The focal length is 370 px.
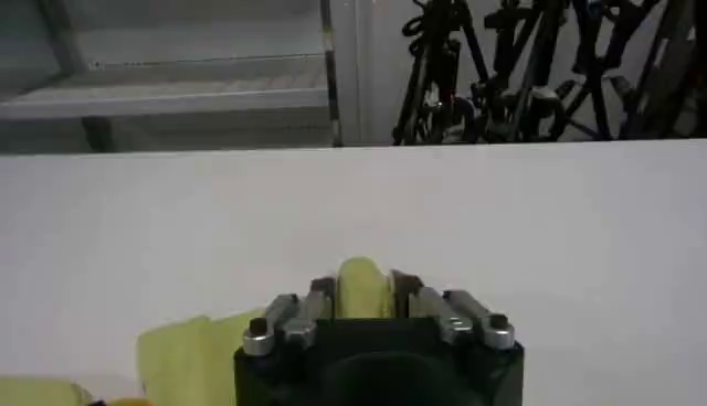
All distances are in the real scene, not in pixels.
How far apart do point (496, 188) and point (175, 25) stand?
1.181 m

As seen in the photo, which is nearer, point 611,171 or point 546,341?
point 546,341

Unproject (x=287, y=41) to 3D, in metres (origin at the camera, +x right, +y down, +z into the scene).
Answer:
(-0.211, -0.507, 1.096)

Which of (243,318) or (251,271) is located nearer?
(243,318)

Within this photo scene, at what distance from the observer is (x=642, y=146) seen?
37.1cm

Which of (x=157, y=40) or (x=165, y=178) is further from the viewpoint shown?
(x=157, y=40)

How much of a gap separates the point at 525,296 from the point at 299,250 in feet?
0.469

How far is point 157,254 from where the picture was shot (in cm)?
24.7

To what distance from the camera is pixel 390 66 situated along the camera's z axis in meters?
1.258

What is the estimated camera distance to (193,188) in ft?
1.039

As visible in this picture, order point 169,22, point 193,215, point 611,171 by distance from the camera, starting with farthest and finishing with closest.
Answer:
point 169,22
point 611,171
point 193,215

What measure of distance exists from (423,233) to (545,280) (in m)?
0.083

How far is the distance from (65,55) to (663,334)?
59.43 inches

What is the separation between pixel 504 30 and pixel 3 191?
3.016 feet

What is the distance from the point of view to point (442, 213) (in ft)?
0.919

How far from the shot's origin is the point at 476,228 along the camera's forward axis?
0.867 feet

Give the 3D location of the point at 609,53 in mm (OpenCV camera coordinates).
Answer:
(686, -428, 988)

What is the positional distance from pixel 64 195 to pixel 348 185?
24.3cm

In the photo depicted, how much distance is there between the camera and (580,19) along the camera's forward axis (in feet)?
2.900

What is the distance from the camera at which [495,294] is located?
214 mm

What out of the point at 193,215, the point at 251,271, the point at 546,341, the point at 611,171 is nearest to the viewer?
the point at 546,341

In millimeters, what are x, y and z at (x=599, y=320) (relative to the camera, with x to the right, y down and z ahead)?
(131, 60, 197)

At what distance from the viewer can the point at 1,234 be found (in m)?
0.267
